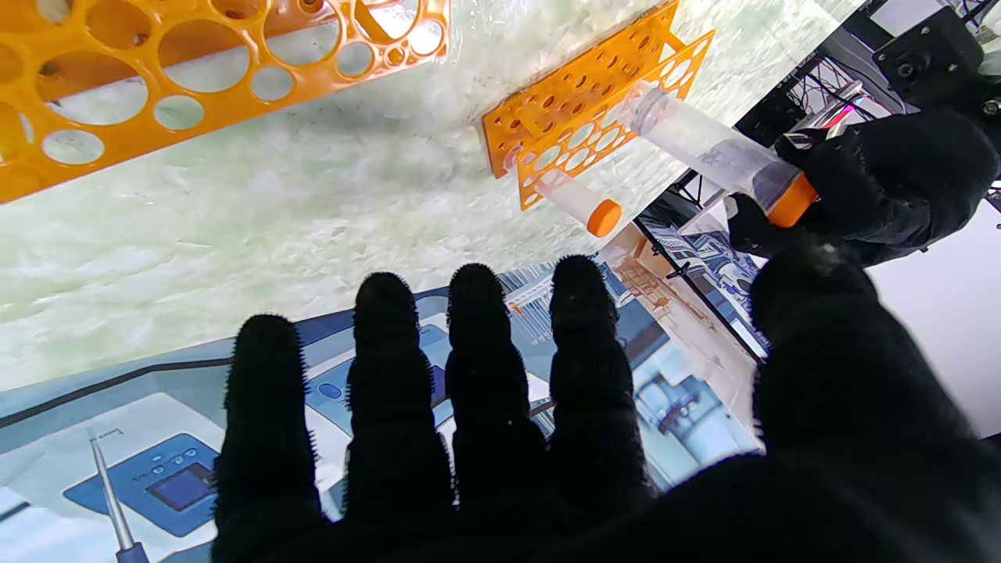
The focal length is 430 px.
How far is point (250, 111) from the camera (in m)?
0.182
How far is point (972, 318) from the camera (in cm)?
273.2
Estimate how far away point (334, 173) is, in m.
0.317
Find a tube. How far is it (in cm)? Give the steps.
Pixel: (711, 144)
Edges: (630, 93), (806, 209)
Size in the image = sqrt((806 - 630)**2 + (209 - 93)**2) = 211 px
True size ~ 11.8 cm
Distance from the camera = focal length * true size / size in the image = 430 * 11.8 / 211 = 24.0 cm
